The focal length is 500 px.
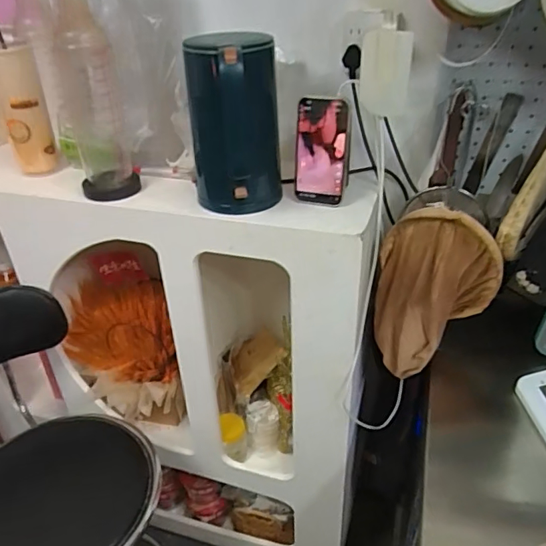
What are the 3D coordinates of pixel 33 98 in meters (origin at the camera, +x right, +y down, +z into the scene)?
(-0.425, -0.310, 0.892)

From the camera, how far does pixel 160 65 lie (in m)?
0.845

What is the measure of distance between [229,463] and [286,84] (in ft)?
2.681

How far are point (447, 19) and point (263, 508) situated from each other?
1.180 m

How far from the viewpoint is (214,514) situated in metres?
1.384

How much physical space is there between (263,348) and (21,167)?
2.072ft

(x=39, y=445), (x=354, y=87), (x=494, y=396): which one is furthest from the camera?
(x=39, y=445)

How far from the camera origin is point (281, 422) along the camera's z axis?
1166 mm

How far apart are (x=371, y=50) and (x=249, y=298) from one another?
2.008ft

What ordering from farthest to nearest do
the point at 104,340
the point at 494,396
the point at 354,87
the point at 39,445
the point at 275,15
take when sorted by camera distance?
the point at 104,340, the point at 39,445, the point at 494,396, the point at 275,15, the point at 354,87

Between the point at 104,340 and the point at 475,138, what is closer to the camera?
the point at 475,138

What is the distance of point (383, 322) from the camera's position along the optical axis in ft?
2.853

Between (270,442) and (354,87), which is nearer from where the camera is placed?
(354,87)

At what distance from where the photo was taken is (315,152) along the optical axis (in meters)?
0.774

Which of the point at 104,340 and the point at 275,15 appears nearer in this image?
the point at 275,15

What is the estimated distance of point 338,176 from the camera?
77.4 cm

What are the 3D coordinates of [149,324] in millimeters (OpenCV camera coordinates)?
(-276, 114, 1124)

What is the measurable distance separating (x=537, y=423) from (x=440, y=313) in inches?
8.14

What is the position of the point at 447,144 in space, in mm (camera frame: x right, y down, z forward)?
(266, -197, 769)

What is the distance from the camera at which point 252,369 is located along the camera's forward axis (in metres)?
1.148

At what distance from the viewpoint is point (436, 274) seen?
2.644 ft

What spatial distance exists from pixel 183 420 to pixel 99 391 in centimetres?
26.2

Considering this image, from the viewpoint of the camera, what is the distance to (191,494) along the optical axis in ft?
4.410
